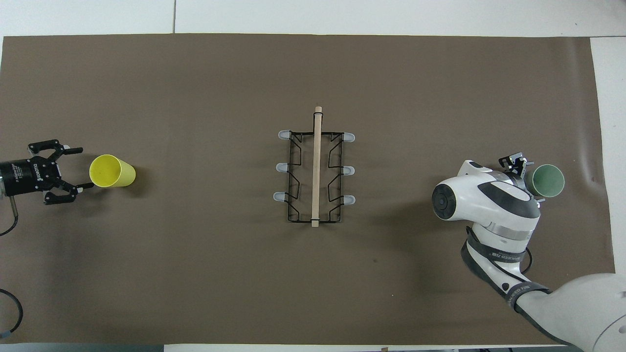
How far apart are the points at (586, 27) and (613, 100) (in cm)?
21.3
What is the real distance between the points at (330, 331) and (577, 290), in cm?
54.0
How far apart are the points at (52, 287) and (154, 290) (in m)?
0.253
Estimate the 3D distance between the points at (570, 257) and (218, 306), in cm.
88.6
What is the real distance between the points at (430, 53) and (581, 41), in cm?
40.7
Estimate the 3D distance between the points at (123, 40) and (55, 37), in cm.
19.6
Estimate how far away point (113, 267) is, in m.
0.826
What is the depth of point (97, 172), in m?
0.795
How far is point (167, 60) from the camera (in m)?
0.888
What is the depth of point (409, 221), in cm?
84.3
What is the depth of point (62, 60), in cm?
89.5
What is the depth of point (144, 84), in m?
0.881
